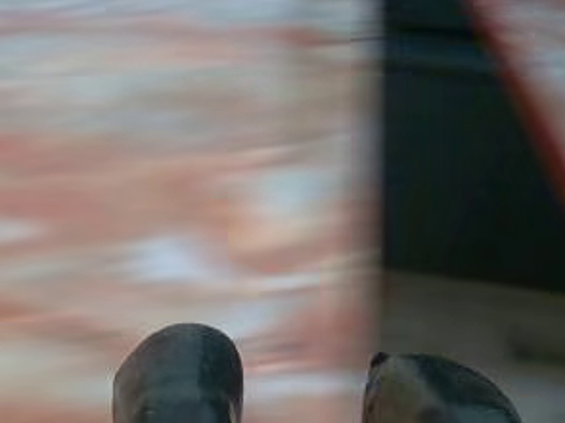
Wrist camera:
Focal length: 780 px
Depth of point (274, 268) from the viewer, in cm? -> 30.1 cm or so.
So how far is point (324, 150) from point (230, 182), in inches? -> They're about 2.7 in apart.
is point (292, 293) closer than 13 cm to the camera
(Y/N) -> N.
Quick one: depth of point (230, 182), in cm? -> It's roughly 36.7 cm from the lens.
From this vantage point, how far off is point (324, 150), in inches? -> Estimated at 16.4 in.
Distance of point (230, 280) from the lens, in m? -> It's about 0.290 m away.
